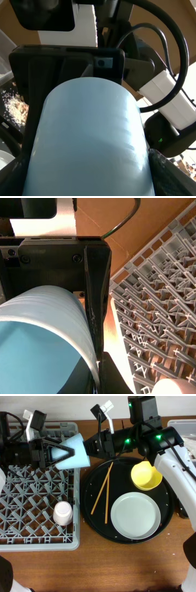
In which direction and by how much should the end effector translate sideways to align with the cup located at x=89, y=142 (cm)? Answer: Right by 0.1 cm.
